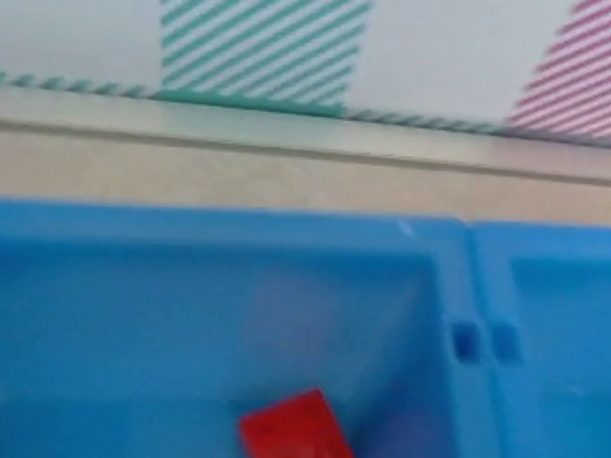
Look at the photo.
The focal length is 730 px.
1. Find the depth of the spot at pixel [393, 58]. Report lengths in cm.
roughly 35 cm
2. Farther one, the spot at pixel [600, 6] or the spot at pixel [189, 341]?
the spot at pixel [600, 6]
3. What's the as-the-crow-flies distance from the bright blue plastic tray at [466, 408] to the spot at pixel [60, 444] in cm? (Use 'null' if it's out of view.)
roughly 15 cm
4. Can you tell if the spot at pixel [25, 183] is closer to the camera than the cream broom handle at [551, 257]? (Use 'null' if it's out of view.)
null
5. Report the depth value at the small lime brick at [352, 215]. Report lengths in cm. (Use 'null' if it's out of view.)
null
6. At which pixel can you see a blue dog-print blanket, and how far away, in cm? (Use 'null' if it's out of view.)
null
